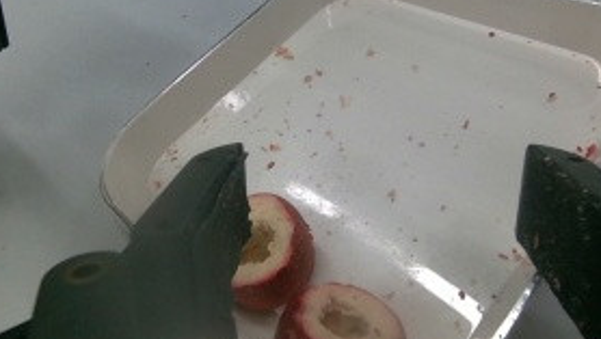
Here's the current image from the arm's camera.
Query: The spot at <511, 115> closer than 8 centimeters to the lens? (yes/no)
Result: no
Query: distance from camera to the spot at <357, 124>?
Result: 16.7 centimeters, roughly.
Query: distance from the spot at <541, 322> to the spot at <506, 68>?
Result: Roughly 8.7 centimeters.
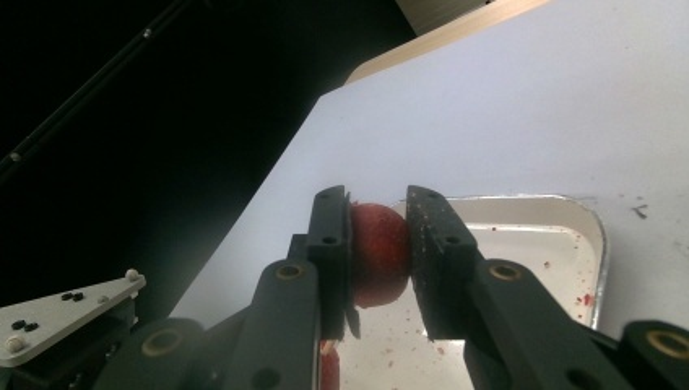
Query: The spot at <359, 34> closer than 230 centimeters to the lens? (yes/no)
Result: yes
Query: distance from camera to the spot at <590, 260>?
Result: 15.9 centimeters, roughly.
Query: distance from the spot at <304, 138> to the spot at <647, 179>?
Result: Roughly 42.7 centimeters.
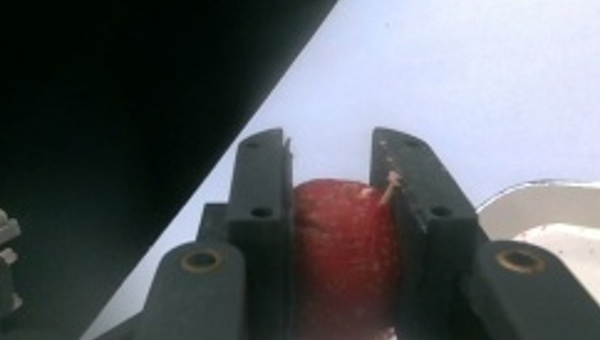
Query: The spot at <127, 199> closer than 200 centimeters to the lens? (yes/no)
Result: yes
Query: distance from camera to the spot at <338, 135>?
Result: 37.6 centimeters, roughly.
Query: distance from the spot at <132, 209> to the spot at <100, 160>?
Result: Roughly 11.2 centimeters.
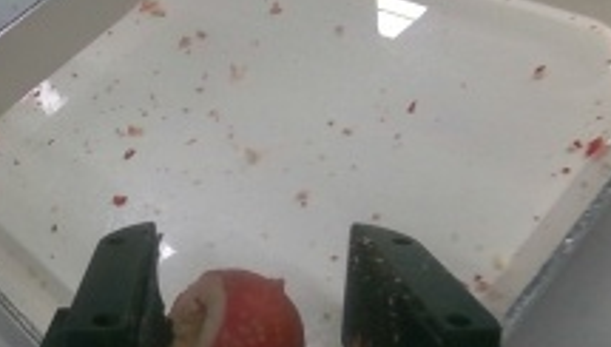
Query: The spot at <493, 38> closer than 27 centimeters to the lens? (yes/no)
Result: yes
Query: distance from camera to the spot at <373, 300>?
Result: 8.6 centimeters, roughly.
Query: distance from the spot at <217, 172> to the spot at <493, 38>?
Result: Roughly 7.5 centimeters.
